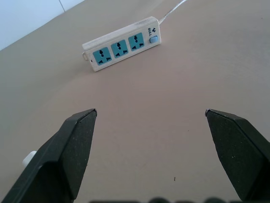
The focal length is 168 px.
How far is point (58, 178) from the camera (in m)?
0.061
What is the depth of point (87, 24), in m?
0.559
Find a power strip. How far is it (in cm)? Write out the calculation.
Pixel: (121, 44)
Opposite edges: (85, 59), (159, 28)
Size in the image = sqrt((159 - 85)^2 + (59 - 28)^2) = 80 px
Real size ≈ 17.3 cm
Depth = focal length * real size / size in the image = 168 * 17.3 / 80 = 36.3 cm
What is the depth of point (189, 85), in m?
0.295
